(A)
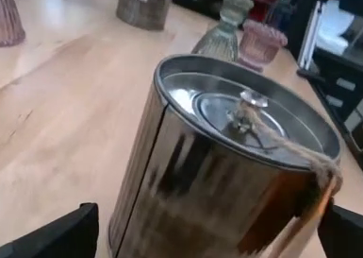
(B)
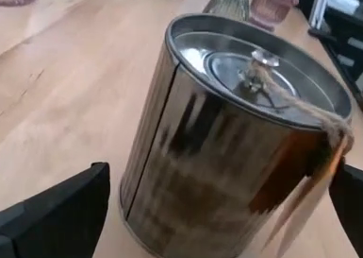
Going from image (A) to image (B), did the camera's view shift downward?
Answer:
yes
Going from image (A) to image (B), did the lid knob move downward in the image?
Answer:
no
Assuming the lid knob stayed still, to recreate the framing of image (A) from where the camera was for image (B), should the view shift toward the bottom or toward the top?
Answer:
toward the top
